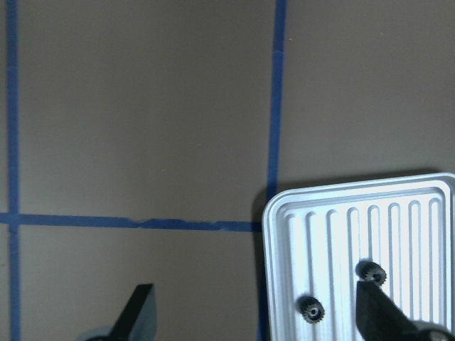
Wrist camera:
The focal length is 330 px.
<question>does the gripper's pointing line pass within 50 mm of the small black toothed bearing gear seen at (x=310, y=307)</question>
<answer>No</answer>
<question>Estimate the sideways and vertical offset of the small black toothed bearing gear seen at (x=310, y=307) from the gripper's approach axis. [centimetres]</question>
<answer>right by 6.5 and down by 8.9</answer>
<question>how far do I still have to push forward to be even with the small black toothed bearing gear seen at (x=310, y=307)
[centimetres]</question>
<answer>15.1</answer>
